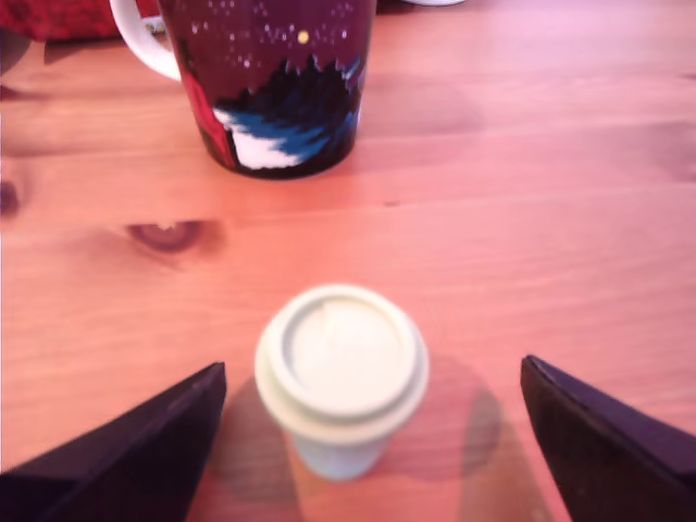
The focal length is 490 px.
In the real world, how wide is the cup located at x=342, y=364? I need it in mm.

34 millimetres.

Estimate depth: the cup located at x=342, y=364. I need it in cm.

9.9 centimetres.

